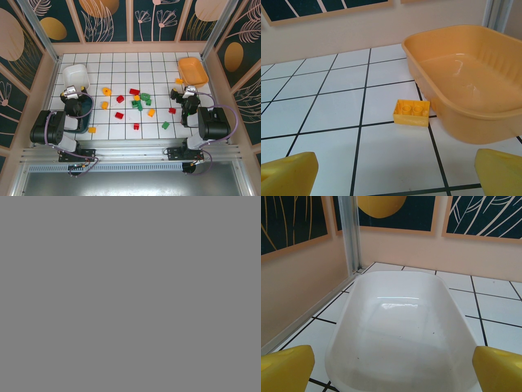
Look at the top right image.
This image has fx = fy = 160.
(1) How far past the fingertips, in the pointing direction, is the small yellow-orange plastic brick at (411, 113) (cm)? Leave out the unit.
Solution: 13.3
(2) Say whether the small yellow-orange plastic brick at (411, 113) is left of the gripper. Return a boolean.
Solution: false
